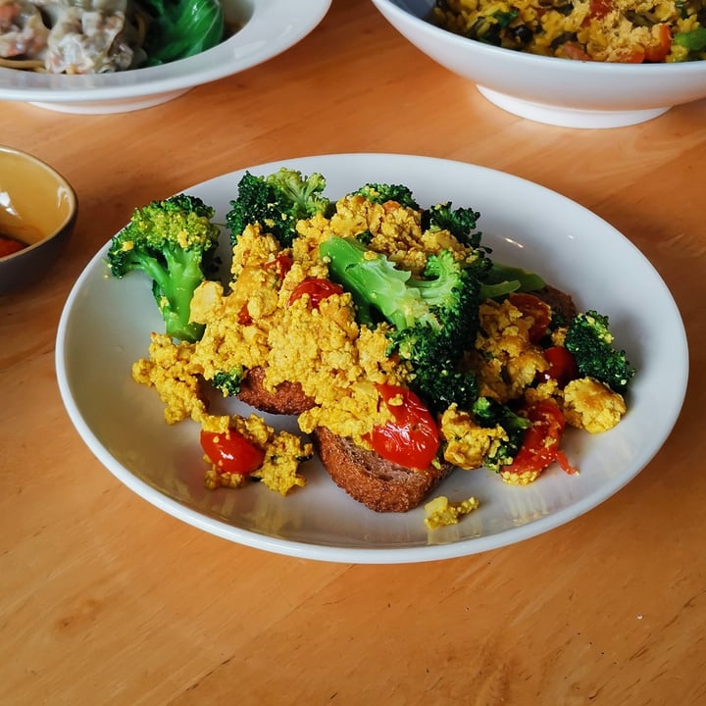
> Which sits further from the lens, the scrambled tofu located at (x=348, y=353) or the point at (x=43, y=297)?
point at (x=43, y=297)
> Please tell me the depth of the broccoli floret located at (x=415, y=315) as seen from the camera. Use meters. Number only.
0.497
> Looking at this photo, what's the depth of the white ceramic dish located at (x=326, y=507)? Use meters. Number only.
0.494
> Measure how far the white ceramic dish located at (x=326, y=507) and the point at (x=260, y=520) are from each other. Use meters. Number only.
0.029
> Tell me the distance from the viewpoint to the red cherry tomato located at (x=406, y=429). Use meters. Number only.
0.481
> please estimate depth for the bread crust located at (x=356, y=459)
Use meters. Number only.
0.492
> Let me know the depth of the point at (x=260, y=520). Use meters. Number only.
0.480
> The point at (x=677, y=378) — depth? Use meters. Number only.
0.507
